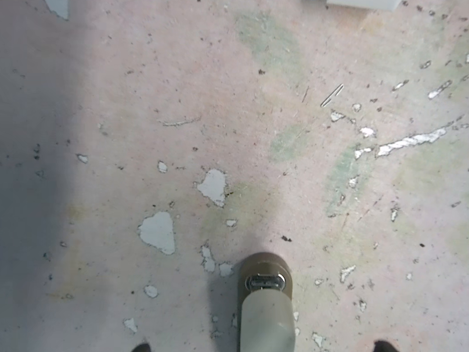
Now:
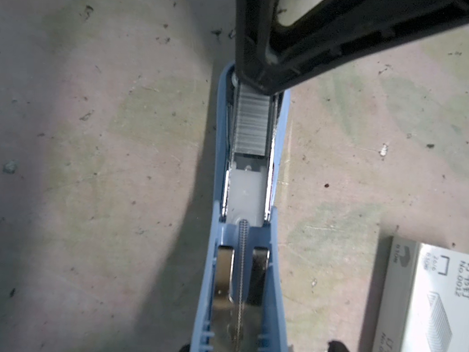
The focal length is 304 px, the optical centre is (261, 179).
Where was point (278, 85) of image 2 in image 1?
moved
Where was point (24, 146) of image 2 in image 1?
out of view
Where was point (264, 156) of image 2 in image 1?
moved
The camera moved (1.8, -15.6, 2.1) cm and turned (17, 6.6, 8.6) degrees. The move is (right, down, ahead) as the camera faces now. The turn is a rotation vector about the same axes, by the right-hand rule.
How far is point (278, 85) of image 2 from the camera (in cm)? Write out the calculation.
Same point in image 1: it moved, so can't triangulate
Depth by eye ≈ 9.8 cm
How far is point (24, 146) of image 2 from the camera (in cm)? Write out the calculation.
Same point in image 1: out of view, so can't triangulate
Depth by eye ≈ 11.0 cm
